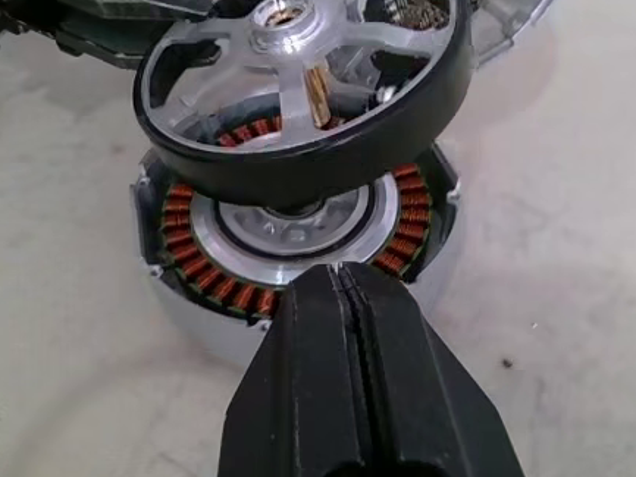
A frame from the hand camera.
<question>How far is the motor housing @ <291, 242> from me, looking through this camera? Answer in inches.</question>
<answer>5.7</answer>
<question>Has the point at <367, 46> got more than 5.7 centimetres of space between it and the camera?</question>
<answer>yes</answer>
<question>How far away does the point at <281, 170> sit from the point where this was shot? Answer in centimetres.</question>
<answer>11.5</answer>
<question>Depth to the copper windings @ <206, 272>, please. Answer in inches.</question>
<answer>5.7</answer>
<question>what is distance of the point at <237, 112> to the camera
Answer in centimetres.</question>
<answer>14.6</answer>
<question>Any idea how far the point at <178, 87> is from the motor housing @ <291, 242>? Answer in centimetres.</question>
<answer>4.9</answer>
